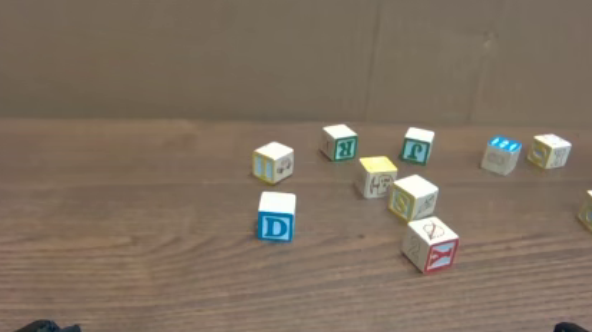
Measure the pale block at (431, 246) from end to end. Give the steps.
True span ≈ 4.6 cm
Endpoints: (409, 228), (452, 263)
Apparent span = √((452 - 409)² + (263 - 228)²) = 55 px
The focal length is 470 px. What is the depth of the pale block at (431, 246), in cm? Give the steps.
Depth = focal length × true span / apparent span = 470 × 4.6 / 55 = 39.3 cm
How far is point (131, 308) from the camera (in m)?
0.321
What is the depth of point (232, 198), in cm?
45.2
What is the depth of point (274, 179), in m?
0.474
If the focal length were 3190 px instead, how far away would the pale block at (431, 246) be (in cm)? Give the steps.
Depth = focal length × true span / apparent span = 3190 × 4.6 / 55 = 266.8 cm
